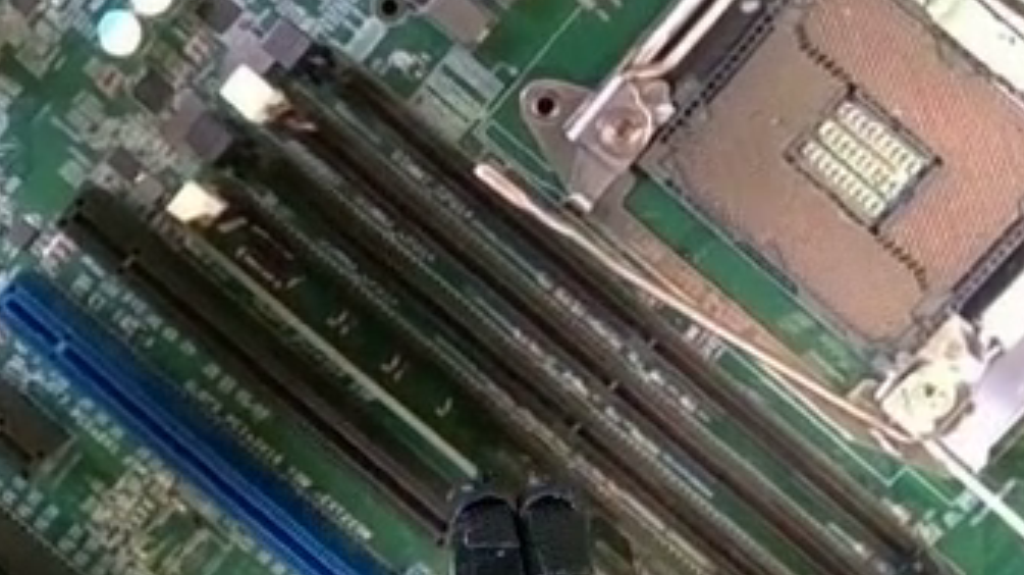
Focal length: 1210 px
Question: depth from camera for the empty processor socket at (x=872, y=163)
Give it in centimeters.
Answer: 20.6cm.

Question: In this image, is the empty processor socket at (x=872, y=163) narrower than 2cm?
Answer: No.

